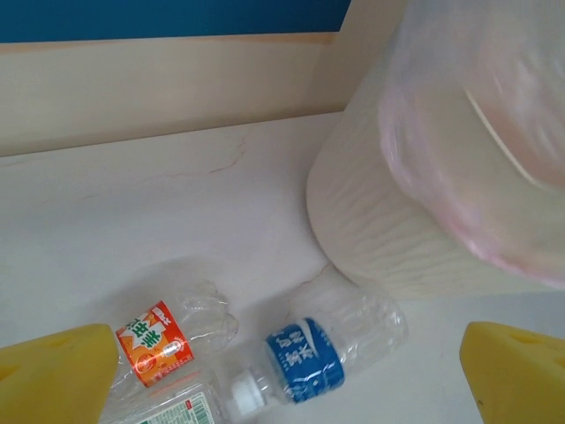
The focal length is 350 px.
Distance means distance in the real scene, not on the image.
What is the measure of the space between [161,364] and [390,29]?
439 millimetres

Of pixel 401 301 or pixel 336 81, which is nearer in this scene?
pixel 401 301

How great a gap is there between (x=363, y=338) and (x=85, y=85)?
37.9 cm

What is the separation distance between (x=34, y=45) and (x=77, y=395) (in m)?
0.33

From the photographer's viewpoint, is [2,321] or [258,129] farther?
[258,129]

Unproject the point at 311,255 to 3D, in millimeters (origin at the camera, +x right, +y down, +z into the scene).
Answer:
(32, 50, 392)

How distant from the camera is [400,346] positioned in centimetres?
36.1

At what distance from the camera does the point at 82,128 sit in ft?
1.27

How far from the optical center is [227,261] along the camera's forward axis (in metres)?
0.37

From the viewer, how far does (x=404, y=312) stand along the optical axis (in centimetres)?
38.2

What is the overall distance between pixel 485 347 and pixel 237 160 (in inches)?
14.94

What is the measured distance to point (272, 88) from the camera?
0.44m

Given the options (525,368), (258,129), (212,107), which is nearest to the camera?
(525,368)

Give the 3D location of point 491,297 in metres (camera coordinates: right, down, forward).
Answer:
(0.253, 0.104, 0.418)

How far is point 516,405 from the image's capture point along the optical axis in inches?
2.88

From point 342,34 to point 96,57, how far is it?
0.874 ft

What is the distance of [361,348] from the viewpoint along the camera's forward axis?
13.80 inches

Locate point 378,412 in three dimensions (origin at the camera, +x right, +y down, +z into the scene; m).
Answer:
(0.089, 0.187, 0.321)

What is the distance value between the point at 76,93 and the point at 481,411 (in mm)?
402

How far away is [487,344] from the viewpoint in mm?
83

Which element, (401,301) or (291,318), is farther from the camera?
(401,301)

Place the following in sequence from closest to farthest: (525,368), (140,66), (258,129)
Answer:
1. (525,368)
2. (140,66)
3. (258,129)

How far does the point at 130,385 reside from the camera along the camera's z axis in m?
0.26
